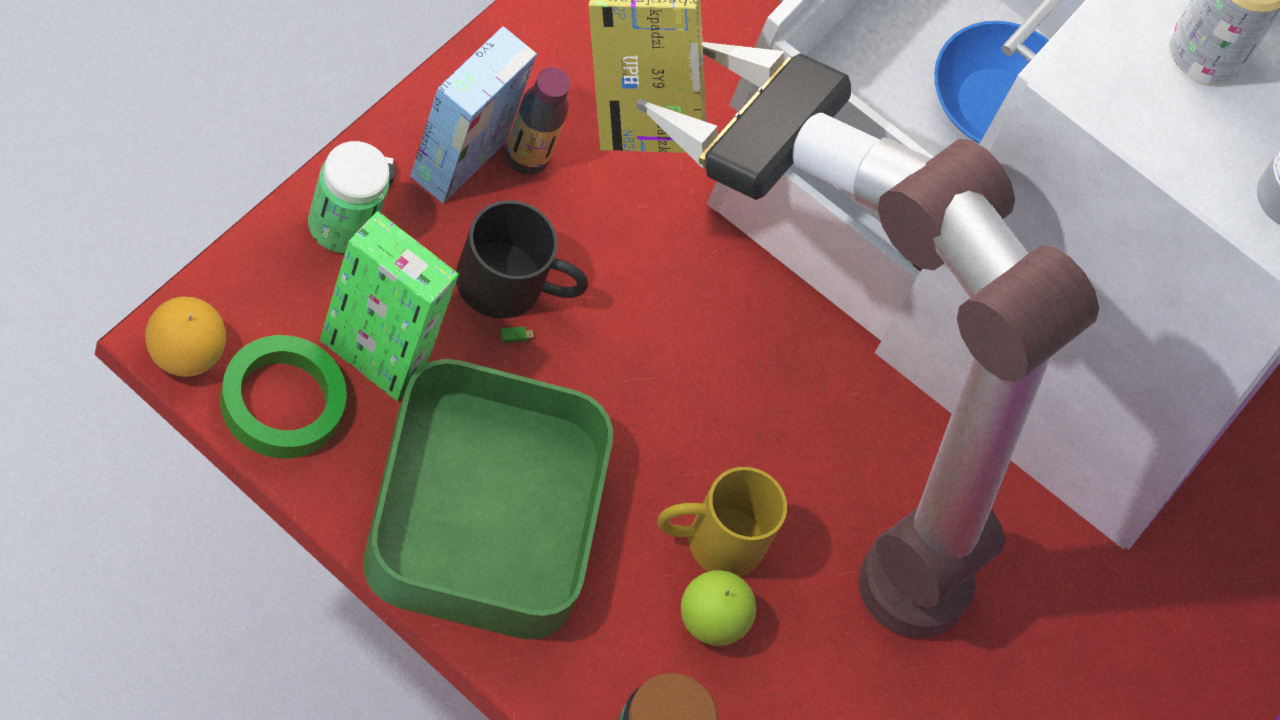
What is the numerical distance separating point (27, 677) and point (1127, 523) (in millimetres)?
1222

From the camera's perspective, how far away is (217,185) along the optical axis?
4431 millimetres

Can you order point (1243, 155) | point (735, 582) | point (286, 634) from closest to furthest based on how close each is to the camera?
point (1243, 155)
point (735, 582)
point (286, 634)

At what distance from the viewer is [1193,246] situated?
10.526 ft

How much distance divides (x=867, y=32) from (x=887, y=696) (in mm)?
590

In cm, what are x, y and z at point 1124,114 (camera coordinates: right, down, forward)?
(38.7, -19.6, 320.9)

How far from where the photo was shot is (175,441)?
168.61 inches

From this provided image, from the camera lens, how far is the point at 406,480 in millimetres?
3468

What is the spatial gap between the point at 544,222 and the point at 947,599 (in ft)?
1.582

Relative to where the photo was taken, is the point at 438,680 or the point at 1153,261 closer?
the point at 1153,261

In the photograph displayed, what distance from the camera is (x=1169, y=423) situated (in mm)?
3401

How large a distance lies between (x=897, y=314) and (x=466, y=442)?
0.399m

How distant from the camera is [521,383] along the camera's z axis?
348.0 centimetres

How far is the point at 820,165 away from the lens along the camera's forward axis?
326.5 centimetres

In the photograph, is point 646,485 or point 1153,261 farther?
point 646,485

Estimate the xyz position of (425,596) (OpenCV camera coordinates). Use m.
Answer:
(-0.181, 0.199, 3.386)

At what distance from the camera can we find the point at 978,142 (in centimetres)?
350.7
